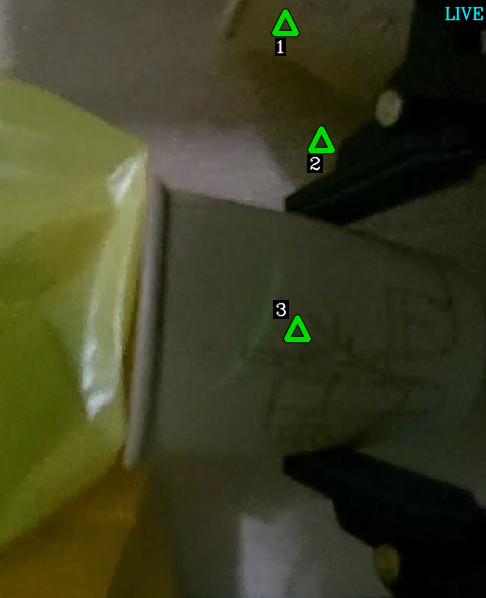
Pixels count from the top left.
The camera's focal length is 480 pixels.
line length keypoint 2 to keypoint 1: 5.3 centimetres
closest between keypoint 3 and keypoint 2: keypoint 3
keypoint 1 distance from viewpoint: 11.0 centimetres
